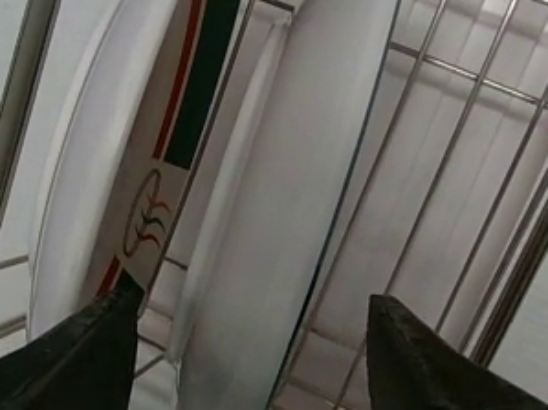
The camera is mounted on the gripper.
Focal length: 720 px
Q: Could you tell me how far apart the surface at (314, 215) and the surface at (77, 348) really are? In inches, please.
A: 2.3 inches
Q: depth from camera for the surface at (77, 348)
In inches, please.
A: 4.2 inches
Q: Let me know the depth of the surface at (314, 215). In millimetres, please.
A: 146 millimetres
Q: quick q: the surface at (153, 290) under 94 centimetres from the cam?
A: yes
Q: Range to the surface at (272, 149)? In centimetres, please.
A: 15.6 centimetres
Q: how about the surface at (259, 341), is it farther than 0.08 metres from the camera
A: yes
